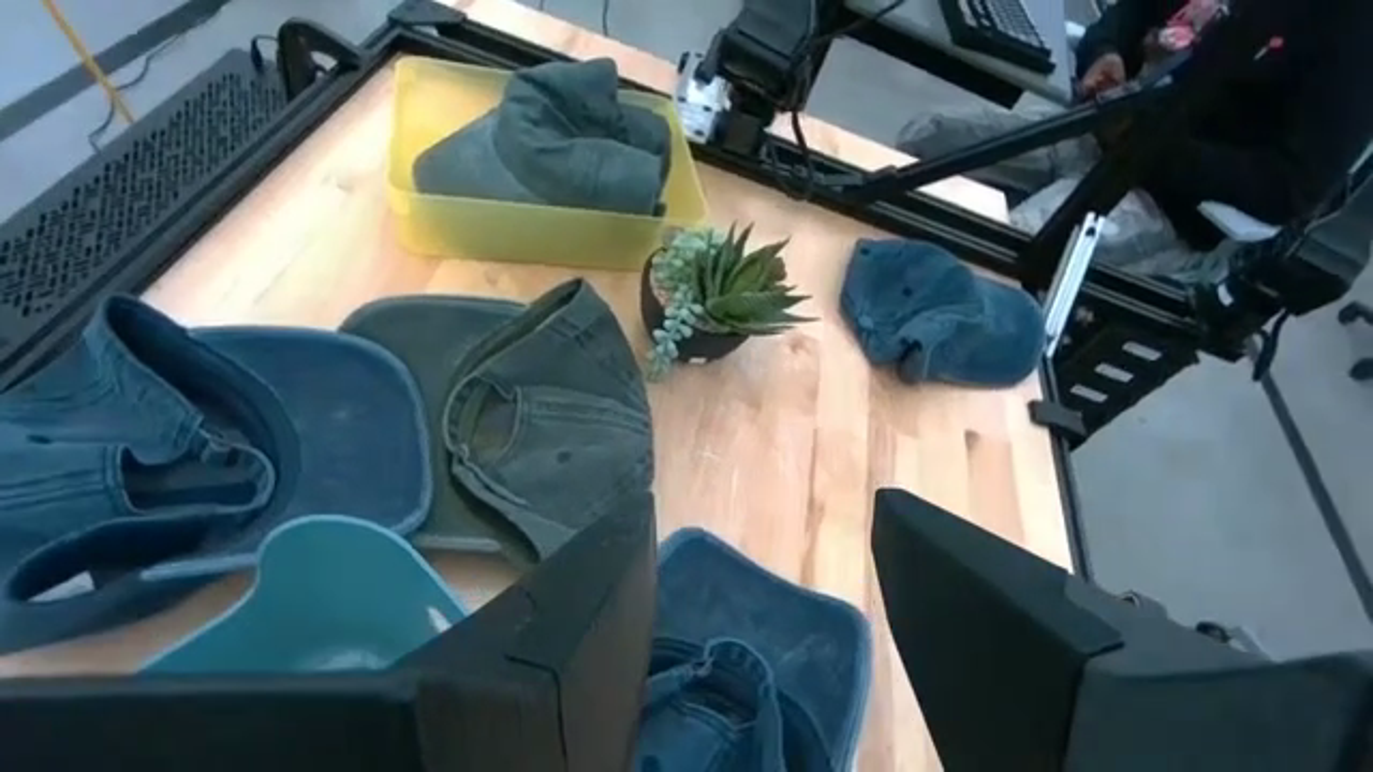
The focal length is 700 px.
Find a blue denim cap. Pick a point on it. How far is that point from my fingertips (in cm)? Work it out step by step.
Where the fingertips would meet: at (756, 515), depth ≈ 11.0 cm
Blue denim cap: at (947, 322), depth ≈ 61.6 cm
Forward = object depth − fingertip depth = 61.6 − 11.0 = 50.6 cm
Right of the fingertips ≈ 21.7 cm
Down from the fingertips ≈ -8.2 cm
Straight-line distance = √(forward² + right² + down²) = √(50.6² + 21.7² + (-8.2)²) = 55.7 cm
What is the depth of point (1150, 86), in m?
0.623
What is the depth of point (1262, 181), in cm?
127.2
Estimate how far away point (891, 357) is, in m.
0.625
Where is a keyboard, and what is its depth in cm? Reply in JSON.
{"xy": [994, 31], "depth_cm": 99.7}
